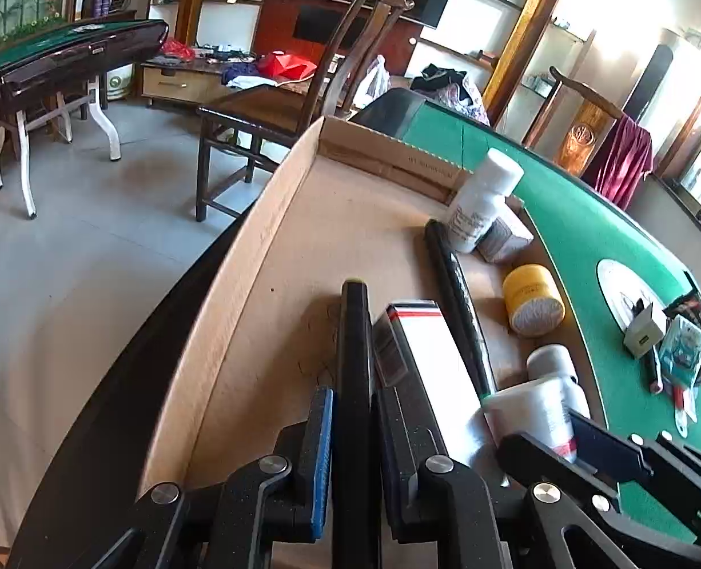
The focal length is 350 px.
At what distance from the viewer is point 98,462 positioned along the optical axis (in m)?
0.104

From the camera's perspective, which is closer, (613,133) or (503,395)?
(503,395)

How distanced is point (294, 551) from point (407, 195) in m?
0.268

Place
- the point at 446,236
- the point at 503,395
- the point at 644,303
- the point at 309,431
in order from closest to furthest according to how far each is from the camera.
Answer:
the point at 309,431
the point at 503,395
the point at 446,236
the point at 644,303

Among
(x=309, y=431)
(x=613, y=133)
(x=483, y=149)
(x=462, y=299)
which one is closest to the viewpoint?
(x=309, y=431)

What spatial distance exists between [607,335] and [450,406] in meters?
0.257

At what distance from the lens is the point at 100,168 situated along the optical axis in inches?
56.13

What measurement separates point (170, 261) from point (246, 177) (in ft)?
1.994

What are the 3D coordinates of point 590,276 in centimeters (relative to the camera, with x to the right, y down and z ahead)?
(28.1, -1.6, 34.4)

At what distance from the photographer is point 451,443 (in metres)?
0.115

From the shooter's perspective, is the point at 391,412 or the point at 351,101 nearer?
the point at 391,412

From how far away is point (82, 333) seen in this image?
0.869 m

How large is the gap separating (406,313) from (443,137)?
43.4cm

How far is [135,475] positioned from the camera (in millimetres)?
107

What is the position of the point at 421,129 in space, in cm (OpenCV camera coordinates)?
(10.6, -23.6, 48.9)

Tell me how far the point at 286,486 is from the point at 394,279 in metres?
0.155

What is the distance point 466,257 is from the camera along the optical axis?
10.26 inches

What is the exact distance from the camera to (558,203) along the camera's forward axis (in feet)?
1.574

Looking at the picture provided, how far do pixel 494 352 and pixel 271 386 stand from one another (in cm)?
13.5

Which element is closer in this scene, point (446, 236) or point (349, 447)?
point (349, 447)

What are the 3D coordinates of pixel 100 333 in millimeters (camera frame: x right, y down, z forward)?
(-780, 136, 892)

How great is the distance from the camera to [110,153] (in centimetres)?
152.2

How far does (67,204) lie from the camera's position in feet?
3.936
